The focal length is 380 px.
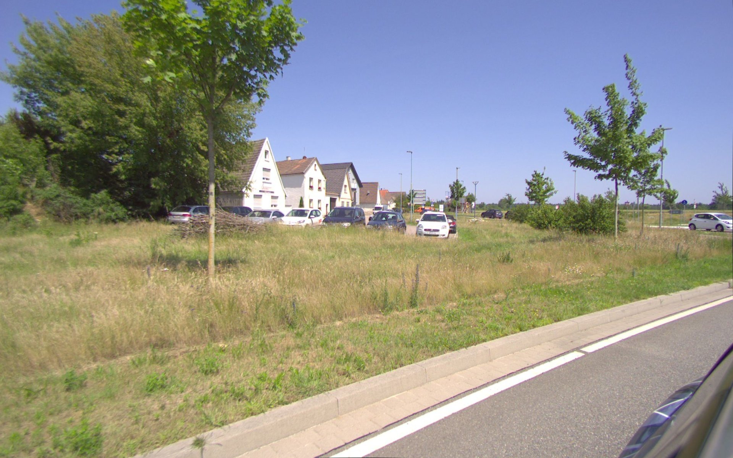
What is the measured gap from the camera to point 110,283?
5436 mm

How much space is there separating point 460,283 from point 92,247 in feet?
36.8

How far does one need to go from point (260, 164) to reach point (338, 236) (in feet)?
81.6

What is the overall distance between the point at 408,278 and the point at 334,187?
184 feet

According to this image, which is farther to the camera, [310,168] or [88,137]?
[310,168]

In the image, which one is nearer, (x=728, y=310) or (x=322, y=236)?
(x=728, y=310)

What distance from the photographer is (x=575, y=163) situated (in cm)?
1603

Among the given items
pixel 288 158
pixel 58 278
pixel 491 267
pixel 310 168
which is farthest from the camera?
pixel 288 158

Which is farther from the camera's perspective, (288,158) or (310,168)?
(288,158)

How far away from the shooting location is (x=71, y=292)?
179 inches

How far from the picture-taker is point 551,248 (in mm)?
12844

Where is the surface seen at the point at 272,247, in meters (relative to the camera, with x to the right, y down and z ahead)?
(-2.80, 0.71, 11.97)

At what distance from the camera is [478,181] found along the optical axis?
49.1 metres

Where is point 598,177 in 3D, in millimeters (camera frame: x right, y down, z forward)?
(10093, -1924, 16144)

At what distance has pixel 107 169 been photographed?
21931mm

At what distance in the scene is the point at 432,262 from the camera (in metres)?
9.36

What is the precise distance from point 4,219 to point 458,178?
48040mm

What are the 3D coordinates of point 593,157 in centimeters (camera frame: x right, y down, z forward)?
(956, -267, 1561)

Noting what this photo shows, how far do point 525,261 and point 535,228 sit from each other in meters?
15.6

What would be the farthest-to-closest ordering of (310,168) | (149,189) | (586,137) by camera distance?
(310,168)
(149,189)
(586,137)

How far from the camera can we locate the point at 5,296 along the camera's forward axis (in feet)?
15.5

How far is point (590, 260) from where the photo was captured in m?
10.5

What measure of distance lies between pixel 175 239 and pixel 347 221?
839cm
